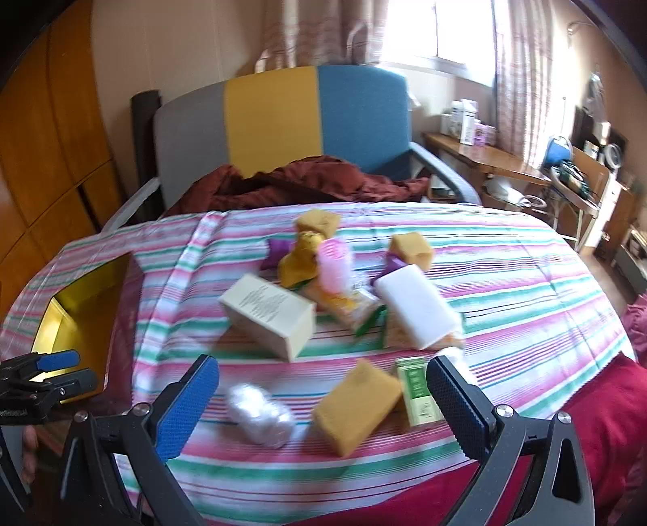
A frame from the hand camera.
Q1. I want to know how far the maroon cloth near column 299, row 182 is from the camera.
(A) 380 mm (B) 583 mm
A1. (B) 583 mm

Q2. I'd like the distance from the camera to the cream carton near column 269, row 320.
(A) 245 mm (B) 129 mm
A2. (A) 245 mm

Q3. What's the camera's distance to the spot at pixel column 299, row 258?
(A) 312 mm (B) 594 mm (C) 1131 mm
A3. (A) 312 mm

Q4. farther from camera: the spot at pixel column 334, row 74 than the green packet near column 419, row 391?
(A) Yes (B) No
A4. (A) Yes

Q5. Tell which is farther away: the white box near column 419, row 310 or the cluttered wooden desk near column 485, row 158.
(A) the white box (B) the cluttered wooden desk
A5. (B) the cluttered wooden desk

